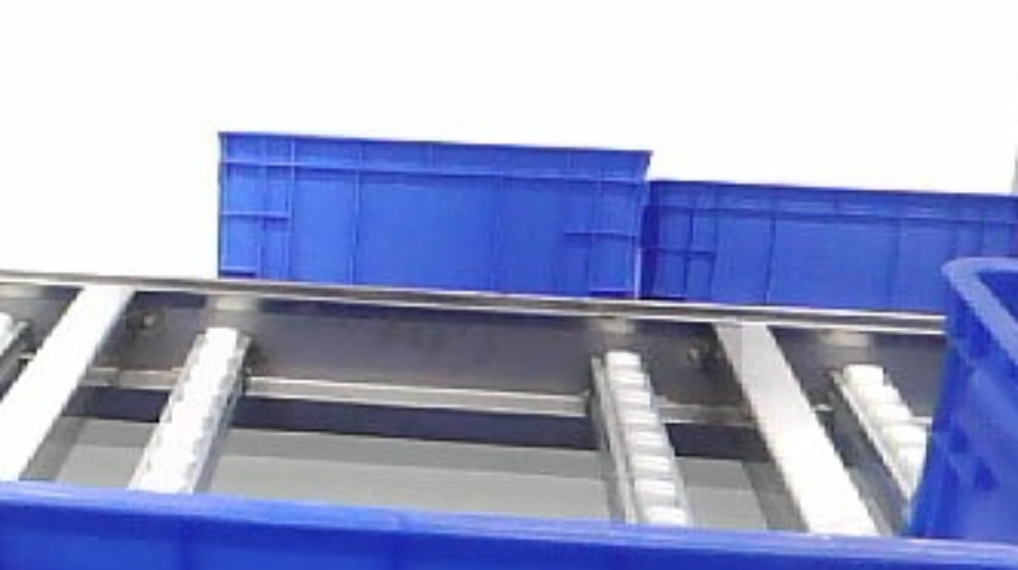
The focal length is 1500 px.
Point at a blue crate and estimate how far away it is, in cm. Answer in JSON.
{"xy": [473, 219], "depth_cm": 137.4}
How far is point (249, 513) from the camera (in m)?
0.477
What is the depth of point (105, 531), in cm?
48.1
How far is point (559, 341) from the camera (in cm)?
107.0
